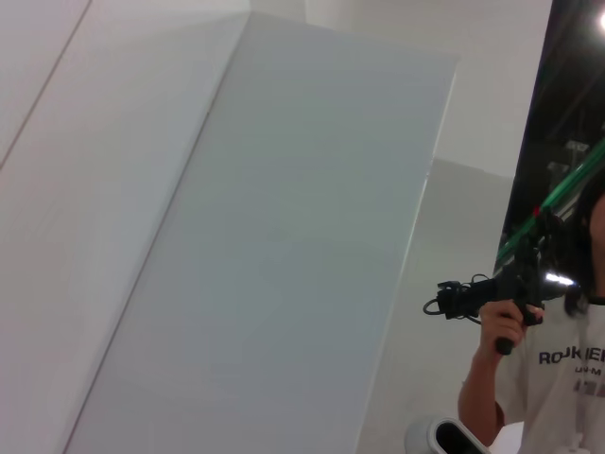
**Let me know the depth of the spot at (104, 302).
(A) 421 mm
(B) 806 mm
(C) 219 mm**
(B) 806 mm

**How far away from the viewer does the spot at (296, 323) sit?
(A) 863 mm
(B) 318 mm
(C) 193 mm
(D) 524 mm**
(A) 863 mm

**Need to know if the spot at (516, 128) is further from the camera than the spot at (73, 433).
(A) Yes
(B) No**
(A) Yes

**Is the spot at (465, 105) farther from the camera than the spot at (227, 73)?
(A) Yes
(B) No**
(A) Yes

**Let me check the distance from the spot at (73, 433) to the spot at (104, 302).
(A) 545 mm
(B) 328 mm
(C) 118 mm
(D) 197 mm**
(D) 197 mm

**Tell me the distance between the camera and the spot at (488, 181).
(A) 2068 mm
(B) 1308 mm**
(A) 2068 mm

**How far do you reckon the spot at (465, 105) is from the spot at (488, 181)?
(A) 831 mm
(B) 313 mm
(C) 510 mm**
(B) 313 mm

